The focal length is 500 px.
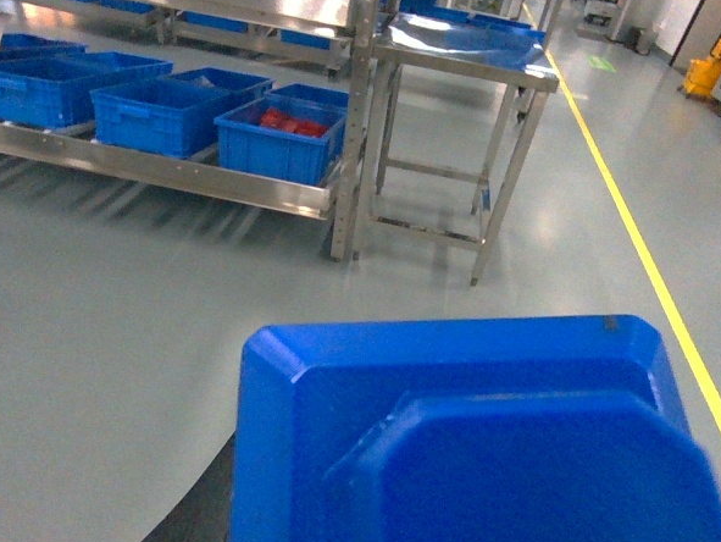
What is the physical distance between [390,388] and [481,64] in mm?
1534

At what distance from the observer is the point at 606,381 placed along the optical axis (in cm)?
7.0

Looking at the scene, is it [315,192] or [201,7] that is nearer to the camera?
[201,7]

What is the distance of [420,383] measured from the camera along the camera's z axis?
6.7cm

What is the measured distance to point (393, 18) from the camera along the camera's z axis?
5.998 ft

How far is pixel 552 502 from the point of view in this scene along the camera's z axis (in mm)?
54

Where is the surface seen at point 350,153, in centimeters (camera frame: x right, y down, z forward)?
(-3.2, -38.0, 161.2)

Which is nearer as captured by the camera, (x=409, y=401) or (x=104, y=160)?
(x=409, y=401)

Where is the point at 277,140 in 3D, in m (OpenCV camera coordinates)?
(-0.256, -0.400, 1.540)

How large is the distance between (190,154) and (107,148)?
0.833ft

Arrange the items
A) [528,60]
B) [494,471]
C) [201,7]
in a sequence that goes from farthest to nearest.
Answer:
[528,60] → [201,7] → [494,471]

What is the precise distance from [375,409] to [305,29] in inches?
54.91

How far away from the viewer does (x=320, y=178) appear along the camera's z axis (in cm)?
165.0

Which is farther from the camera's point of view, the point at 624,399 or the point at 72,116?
the point at 72,116

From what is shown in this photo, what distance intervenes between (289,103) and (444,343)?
2.006 m

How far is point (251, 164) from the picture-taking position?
5.234 ft

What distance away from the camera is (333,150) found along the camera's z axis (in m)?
1.716

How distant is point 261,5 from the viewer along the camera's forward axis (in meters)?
1.279

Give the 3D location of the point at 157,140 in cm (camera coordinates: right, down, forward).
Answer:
(-66.3, -42.5, 164.0)

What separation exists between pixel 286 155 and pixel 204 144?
397mm

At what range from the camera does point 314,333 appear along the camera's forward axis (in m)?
0.073

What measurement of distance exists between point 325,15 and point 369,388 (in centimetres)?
137.4

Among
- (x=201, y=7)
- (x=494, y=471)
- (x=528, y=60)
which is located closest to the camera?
(x=494, y=471)
